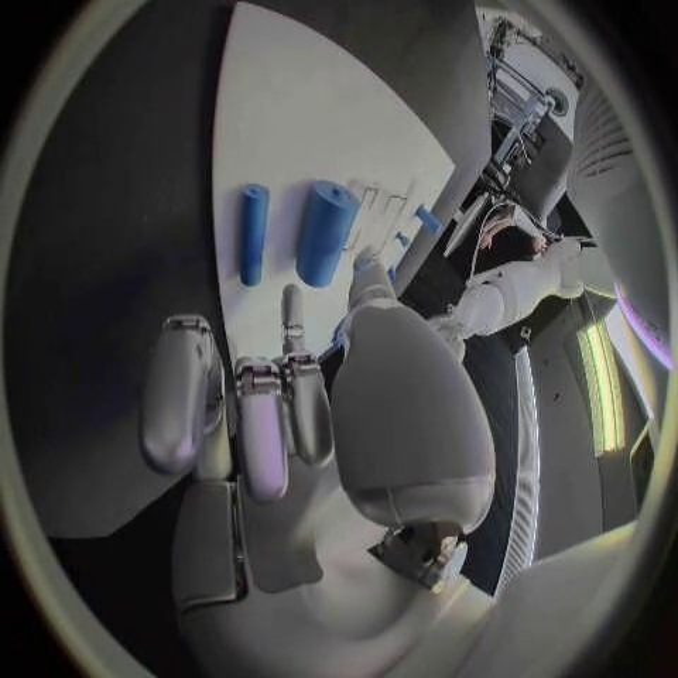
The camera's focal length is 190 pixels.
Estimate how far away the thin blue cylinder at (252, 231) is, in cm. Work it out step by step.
True size ≈ 4.7 cm
Edge pixels: (249, 286), (256, 186)
Size in pixels = √((256 - 249)² + (286 - 186)²) = 100 px
Depth = focal length × true size / size in pixels = 190 × 4.7 / 100 = 8.9 cm
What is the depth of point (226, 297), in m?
0.121
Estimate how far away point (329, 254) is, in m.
0.126
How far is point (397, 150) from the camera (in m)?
0.140
